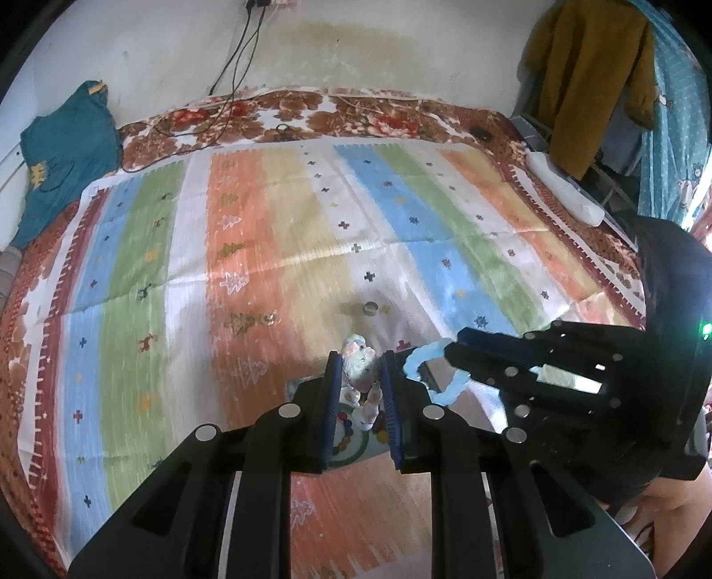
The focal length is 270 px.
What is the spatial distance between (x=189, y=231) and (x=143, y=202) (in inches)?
7.41

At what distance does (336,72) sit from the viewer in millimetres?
739

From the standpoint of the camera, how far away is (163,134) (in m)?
0.56

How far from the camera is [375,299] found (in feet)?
1.24

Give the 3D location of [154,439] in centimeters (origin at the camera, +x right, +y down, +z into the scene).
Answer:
(-22.9, 16.1, 20.6)

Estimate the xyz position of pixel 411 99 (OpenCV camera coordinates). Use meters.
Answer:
(0.202, -0.767, 0.869)

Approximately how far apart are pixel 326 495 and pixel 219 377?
0.572 ft

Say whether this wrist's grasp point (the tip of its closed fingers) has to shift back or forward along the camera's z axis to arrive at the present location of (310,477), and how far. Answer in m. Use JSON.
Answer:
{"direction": "forward", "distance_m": 0.099}

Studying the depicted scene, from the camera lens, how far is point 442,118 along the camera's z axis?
0.86 metres

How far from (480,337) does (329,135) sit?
2.405 feet

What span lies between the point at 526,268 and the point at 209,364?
0.58 m

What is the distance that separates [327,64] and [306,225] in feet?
2.42

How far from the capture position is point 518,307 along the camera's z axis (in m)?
0.42

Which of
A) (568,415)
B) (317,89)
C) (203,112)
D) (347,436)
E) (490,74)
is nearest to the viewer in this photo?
(568,415)

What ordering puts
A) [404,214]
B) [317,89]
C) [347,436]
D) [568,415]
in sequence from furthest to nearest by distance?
[317,89] → [404,214] → [347,436] → [568,415]

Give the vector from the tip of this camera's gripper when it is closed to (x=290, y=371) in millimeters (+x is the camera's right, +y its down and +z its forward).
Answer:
(-81, 55, 169)

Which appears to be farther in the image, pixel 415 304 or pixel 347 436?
pixel 415 304

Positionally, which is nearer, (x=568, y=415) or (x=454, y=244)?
(x=568, y=415)

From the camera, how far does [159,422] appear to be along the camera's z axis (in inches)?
8.63

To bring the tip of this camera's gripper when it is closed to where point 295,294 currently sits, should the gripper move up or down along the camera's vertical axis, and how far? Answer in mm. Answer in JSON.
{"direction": "up", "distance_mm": 34}

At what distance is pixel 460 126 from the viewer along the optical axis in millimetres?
871

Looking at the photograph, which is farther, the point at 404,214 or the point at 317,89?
the point at 317,89

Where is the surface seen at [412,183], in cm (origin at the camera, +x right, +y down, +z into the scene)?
(12.1, -25.6, 59.3)

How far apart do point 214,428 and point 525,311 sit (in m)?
0.48

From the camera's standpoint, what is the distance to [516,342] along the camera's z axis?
5.73 inches

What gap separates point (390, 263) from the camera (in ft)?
1.38

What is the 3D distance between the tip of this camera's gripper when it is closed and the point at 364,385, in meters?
0.02
